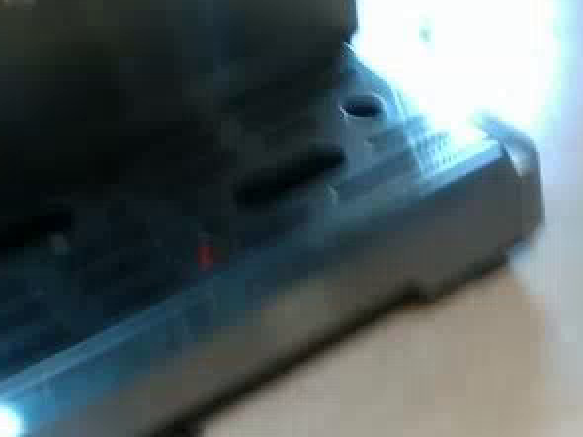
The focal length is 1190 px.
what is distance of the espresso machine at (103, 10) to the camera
Approximately 48.7cm.
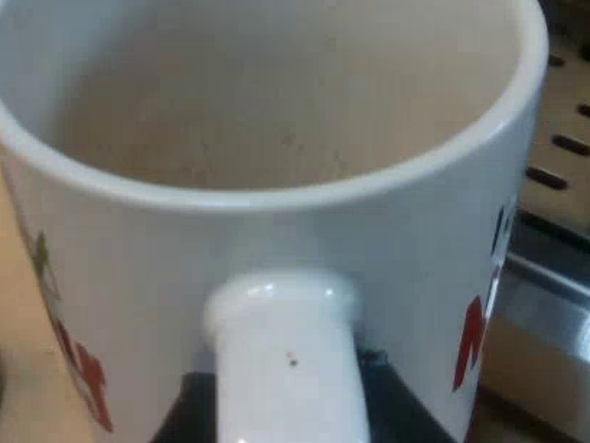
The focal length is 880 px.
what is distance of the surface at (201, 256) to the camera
Approximately 10.6cm.
